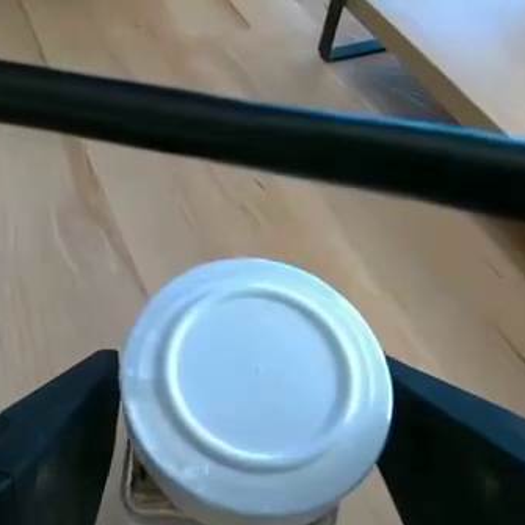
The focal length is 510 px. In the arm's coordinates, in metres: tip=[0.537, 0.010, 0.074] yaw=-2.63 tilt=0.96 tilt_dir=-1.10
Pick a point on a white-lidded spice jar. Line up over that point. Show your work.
White-lidded spice jar: pixel (256, 392)
Where the gripper would land: (241, 370)
Offset right in the picture ~ -0.002 m
Offset up in the picture ~ -0.015 m
Picture right, in the arm's axes = (cos(yaw), sin(yaw)) = (cos(-2.63), sin(-2.63)) = (-0.872, -0.490)
Picture up, in the arm's axes = (-sin(yaw), cos(yaw)) = (0.490, -0.872)
Move = offset right * picture right + offset up * picture up = -0.002 * (-0.872, -0.490) + (-0.015) * (0.490, -0.872) = (-0.006, 0.014) m
Target = tip + move = (0.537, 0.010) + (-0.006, 0.014) = (0.531, 0.024) m
Distance to move = sqrt((-0.006)**2 + 0.014**2) = 0.015 m
Lined up before the move (within 0.02 m)? 0.015 < 0.02, so yes
